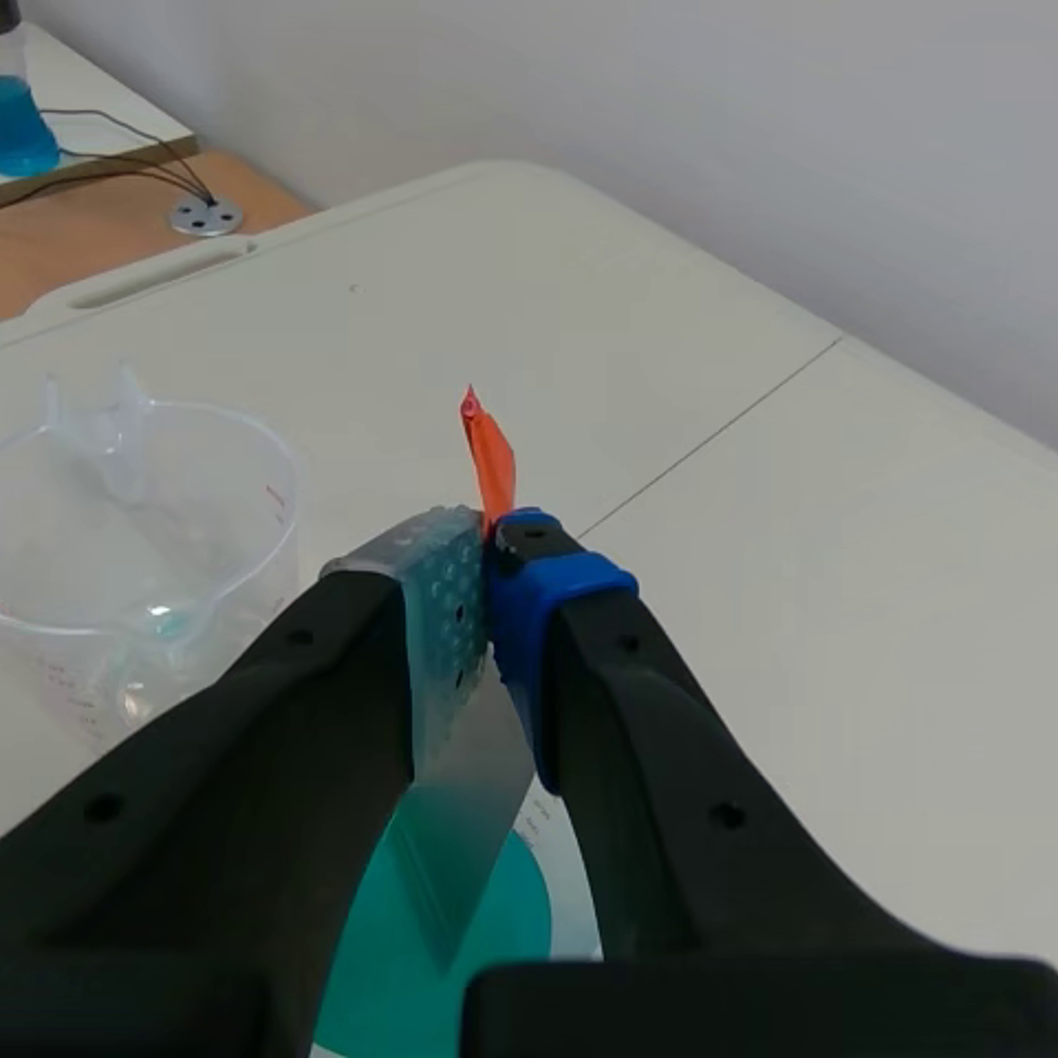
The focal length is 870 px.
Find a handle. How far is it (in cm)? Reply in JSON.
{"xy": [150, 274], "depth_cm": 46.2}
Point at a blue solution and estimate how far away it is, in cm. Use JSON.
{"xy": [18, 144], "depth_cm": 84.7}
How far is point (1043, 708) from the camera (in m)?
0.35
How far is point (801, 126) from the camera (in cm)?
53.7
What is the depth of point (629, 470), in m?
0.41
